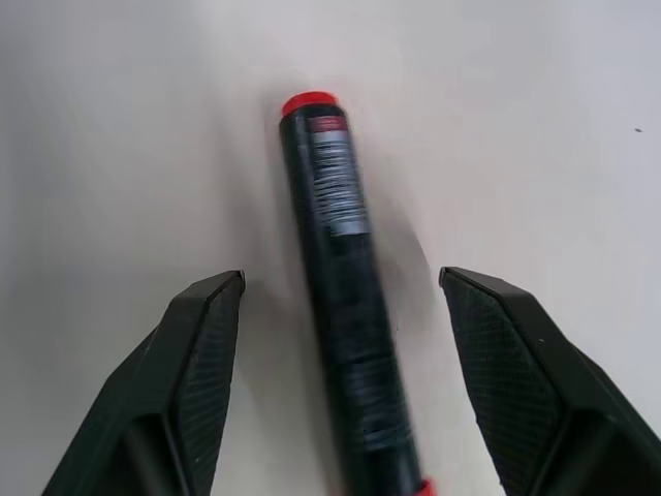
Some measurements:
(1) Could you estimate how far the point at (436, 262) is from the camera? Report lengths in cm.
Solution: Depth: 11.0 centimeters.
(2) camera to the point at (531, 336) distance pls
Report lengths in cm.
Solution: Maybe 6.6 centimeters.
(3) Camera distance of the point at (112, 241)? Report lengths in cm.
Solution: Close to 9.6 centimeters.
(4) What's the camera depth reading for the point at (286, 401)? Report lengths in cm.
Solution: 9.6 centimeters or so.
(5) what is distance between the point at (235, 274) and the point at (395, 209)
Report lengths in cm.
Solution: 4.6 centimeters or so.
(6) In this picture, how far from the camera is the point at (278, 361)? Report lengths in cm.
Solution: Looks like 9.8 centimeters.
